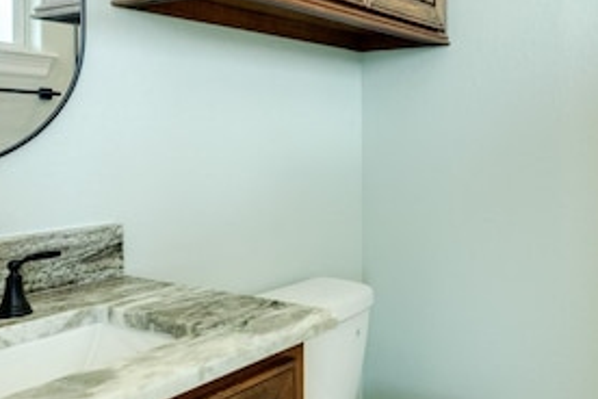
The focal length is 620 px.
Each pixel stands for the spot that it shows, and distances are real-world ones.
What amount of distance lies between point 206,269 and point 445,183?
680mm

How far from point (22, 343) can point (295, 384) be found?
1.39 feet

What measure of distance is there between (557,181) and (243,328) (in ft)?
3.14

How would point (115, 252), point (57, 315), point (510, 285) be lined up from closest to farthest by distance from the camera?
point (57, 315) < point (115, 252) < point (510, 285)

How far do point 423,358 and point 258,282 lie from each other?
1.85 ft

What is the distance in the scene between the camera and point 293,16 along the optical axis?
1.51 metres

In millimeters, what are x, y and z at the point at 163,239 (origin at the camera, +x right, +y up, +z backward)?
(-280, -80, -1505)

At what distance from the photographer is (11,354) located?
43.7 inches

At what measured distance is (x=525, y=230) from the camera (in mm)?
1623

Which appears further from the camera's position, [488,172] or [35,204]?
[488,172]

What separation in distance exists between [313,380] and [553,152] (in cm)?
82

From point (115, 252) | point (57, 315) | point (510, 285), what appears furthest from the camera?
point (510, 285)

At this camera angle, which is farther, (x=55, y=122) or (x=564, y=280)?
(x=564, y=280)

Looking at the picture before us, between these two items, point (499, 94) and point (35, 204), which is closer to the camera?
point (35, 204)

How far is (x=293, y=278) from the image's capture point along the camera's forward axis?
1.79m

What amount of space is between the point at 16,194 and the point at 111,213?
182mm

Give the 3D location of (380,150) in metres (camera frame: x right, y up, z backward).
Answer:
(0.25, 0.15, -1.90)

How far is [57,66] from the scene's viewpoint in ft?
4.33

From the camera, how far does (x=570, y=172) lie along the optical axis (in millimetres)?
1524

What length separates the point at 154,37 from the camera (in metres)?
1.45

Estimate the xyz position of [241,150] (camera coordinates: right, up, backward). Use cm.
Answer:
(-13, 13, -163)

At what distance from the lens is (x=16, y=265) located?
1.18 meters

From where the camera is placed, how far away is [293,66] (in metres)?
1.73
